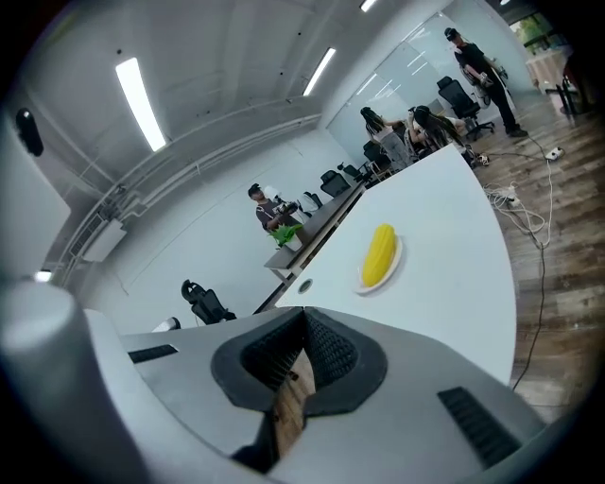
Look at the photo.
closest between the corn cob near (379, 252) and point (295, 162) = The corn cob near (379, 252)
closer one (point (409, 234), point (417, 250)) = Point (417, 250)
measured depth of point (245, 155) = 309.9 centimeters
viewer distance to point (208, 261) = 239.6 centimeters
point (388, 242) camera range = 28.4 centimeters
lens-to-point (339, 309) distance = 28.1 centimeters
